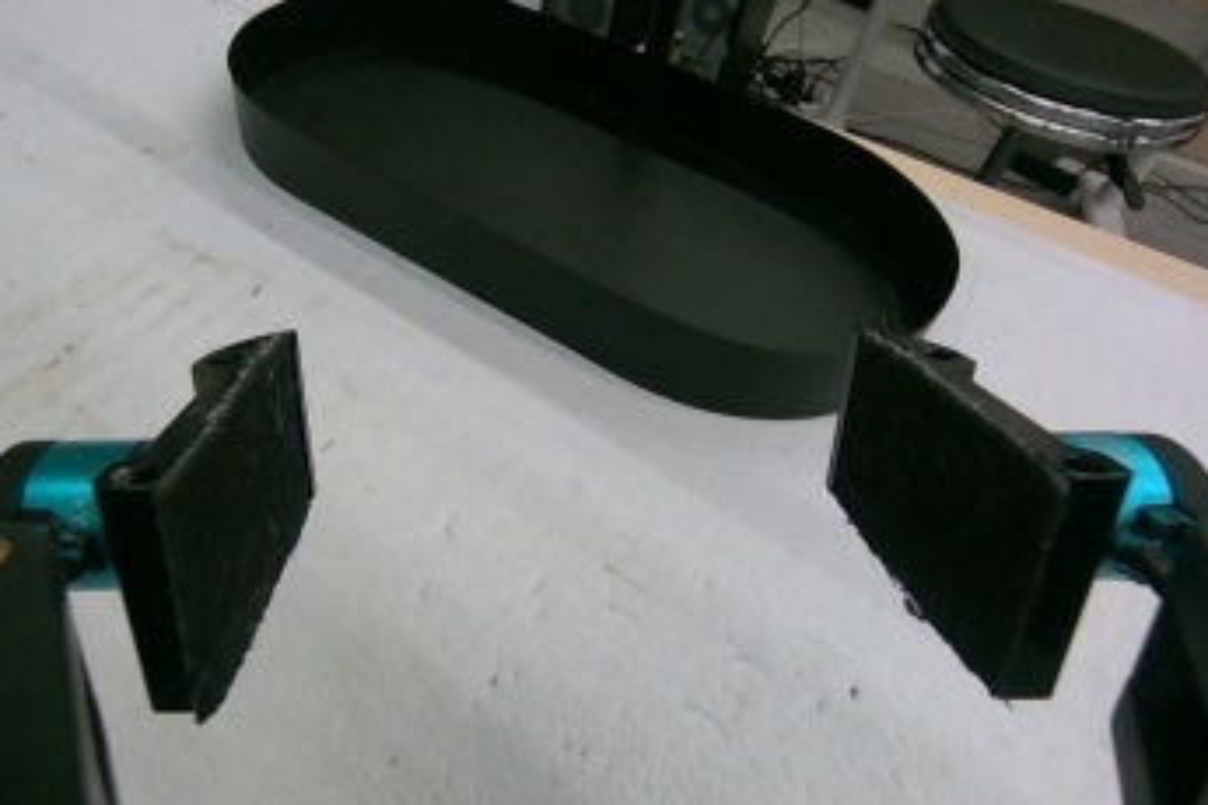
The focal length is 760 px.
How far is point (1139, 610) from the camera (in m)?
0.209
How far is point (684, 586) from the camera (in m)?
0.198
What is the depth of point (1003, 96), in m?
0.824
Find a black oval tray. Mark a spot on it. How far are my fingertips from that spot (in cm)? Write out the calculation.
Where the fingertips would meet: pixel (570, 463), depth ≈ 11.2 cm
Black oval tray: pixel (621, 201), depth ≈ 31.4 cm
Forward = object depth − fingertip depth = 31.4 − 11.2 = 20.2 cm
Right of the fingertips ≈ 3.7 cm
Down from the fingertips ≈ -9.6 cm
Straight-line distance = √(forward² + right² + down²) = √(20.2² + 3.7² + (-9.6)²) = 22.7 cm
